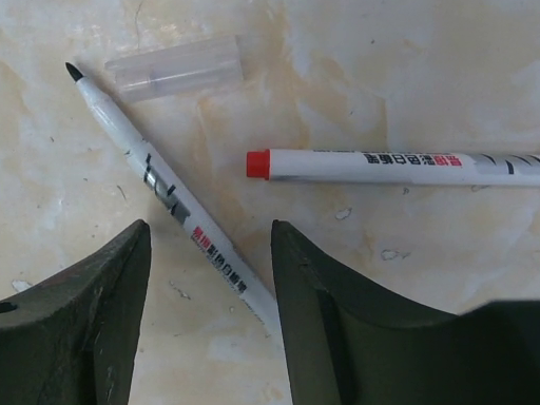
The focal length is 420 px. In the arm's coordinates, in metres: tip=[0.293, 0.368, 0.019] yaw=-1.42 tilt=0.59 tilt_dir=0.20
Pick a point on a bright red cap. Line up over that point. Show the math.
Bright red cap: at (256, 159)
Where the gripper would land: (212, 225)
Error right in the image ≈ 0.015 m
Error up in the image ≈ 0.026 m
Image right, in the arm's axes = (cos(yaw), sin(yaw)) = (cos(-1.42), sin(-1.42)) = (0.150, -0.989)
Image up, in the arm's axes = (-sin(yaw), cos(yaw)) = (0.989, 0.150)
Move = error right · image right + error up · image up = 0.015 · (0.150, -0.989) + 0.026 · (0.989, 0.150) = (0.028, -0.011) m
Target = tip + move = (0.293, 0.368) + (0.028, -0.011) = (0.321, 0.357) m
Length of the move = √(0.028² + (-0.011)²) = 0.030 m
Lined up to begin with (within 0.02 m)? 0.030 ≥ 0.02, so no
